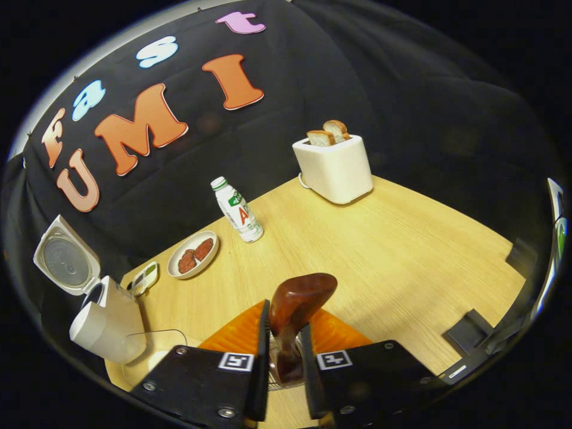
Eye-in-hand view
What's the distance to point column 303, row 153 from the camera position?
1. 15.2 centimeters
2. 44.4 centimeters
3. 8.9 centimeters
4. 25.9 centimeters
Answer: 2
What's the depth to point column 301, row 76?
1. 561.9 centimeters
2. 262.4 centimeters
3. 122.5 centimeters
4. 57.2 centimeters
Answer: 4
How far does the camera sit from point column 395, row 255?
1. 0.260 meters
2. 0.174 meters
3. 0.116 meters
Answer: 1
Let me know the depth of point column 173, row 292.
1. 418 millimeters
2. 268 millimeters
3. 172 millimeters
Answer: 1
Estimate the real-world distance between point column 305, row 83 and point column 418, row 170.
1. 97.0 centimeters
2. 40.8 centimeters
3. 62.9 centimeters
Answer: 3
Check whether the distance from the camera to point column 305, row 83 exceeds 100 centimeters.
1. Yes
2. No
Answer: 2
